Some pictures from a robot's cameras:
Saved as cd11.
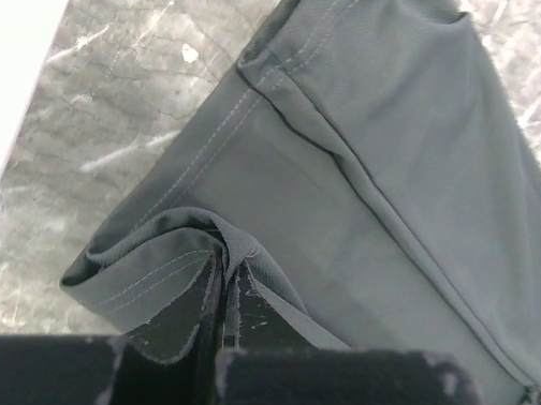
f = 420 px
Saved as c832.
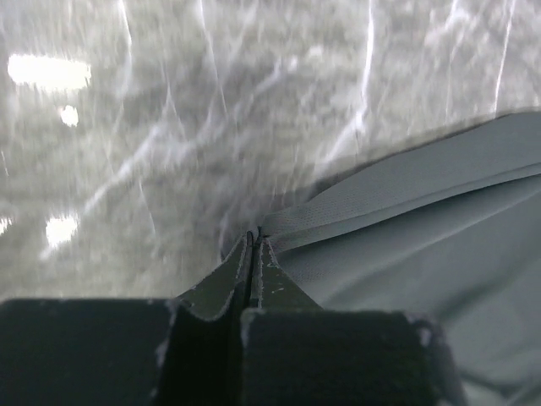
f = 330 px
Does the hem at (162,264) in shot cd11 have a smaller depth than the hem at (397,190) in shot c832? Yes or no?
Yes.
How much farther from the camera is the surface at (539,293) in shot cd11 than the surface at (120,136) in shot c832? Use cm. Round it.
19 cm.
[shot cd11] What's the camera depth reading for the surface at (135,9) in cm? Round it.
17 cm.
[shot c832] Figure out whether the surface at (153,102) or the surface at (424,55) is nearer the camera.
The surface at (153,102).
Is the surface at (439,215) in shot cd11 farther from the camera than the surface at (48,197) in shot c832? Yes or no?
Yes.
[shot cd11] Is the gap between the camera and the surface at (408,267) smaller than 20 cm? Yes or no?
No.
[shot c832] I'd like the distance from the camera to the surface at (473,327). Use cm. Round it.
29 cm.
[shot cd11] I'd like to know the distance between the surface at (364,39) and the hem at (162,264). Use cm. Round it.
14 cm.
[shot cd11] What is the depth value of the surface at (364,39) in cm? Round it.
20 cm.
